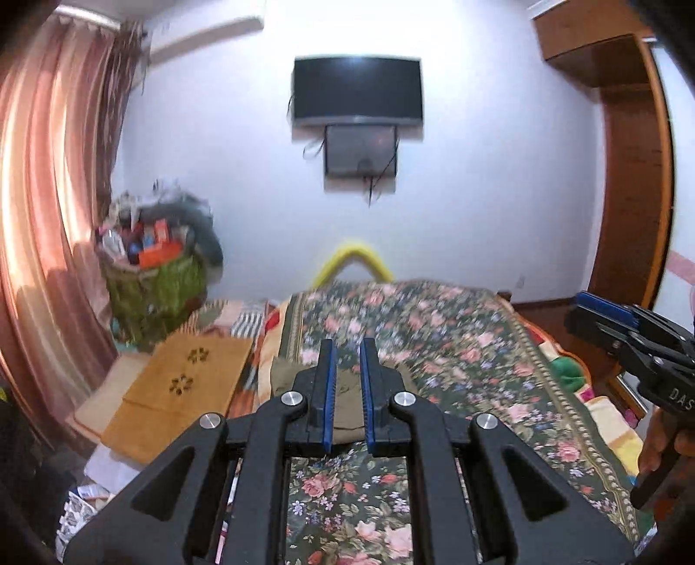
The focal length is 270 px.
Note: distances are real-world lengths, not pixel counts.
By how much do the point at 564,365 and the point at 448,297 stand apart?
0.46 meters

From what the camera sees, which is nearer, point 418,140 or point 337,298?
point 337,298

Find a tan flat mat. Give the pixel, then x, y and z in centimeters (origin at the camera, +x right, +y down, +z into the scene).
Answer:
(183,378), at (-46.8, 27.8, 61.3)

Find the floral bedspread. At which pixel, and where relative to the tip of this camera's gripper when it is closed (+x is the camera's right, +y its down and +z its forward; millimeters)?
(456, 339), offset (317, 139, 595)

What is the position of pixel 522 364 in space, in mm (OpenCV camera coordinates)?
(458, 221, 570)

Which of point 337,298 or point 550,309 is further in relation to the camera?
point 550,309

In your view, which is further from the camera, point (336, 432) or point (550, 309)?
point (550, 309)

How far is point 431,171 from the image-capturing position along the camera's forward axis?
1.46 m

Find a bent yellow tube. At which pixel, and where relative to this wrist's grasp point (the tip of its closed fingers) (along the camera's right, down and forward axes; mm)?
[356,257], offset (50, -177, 1500)

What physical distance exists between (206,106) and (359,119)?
38.67 inches

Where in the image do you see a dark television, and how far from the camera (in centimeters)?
[357,89], 120.0 centimeters

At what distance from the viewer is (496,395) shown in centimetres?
50.5

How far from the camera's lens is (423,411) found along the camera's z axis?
0.232 feet

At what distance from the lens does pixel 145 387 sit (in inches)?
21.53

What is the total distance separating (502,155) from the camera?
1.41m

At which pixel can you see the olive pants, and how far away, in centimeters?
[282,370], 54.2 centimeters

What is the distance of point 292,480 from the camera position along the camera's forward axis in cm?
37.2

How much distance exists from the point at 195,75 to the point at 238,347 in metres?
1.72

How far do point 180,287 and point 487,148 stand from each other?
2.05 meters

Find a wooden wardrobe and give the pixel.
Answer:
(630, 196)

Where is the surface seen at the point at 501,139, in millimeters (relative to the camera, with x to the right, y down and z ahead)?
(1001, -926, 1368)

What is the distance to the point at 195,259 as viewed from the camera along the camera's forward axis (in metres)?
1.48

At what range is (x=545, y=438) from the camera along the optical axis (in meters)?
0.35
